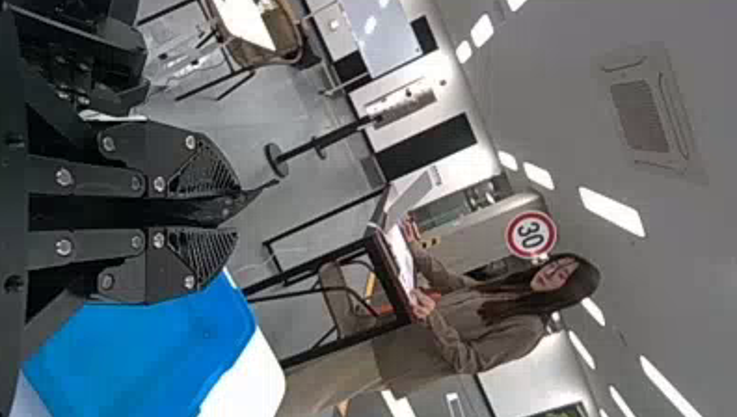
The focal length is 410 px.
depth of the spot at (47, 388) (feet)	1.3
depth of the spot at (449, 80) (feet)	20.3
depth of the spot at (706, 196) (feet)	8.9
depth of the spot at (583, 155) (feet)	13.6
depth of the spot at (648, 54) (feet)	8.8
